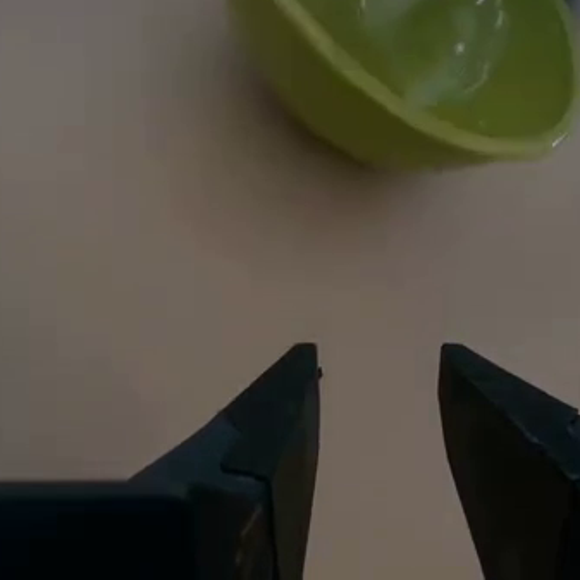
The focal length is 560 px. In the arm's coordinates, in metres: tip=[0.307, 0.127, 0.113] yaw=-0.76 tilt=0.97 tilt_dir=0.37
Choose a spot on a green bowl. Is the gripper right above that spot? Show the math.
Green bowl: pixel (403, 47)
Spot straight below the gripper: (194, 463)
Gap right in the picture ≈ 0.073 m
Gap up in the picture ≈ 0.213 m
Picture right, in the arm's axes = (cos(yaw), sin(yaw)) = (cos(-0.76), sin(-0.76)) = (0.725, -0.689)
Picture up, in the arm's axes = (-sin(yaw), cos(yaw)) = (0.689, 0.725)
Move = gap right × picture right + gap up × picture up = 0.073 × (0.725, -0.689) + 0.213 × (0.689, 0.725) = (0.200, 0.104) m
Target = tip + move = (0.307, 0.127) + (0.200, 0.104) = (0.507, 0.231) m
Length of the move = √(0.200² + 0.104²) = 0.225 m
Lined up (within 0.02 m)? 0.225 ≥ 0.02, so no
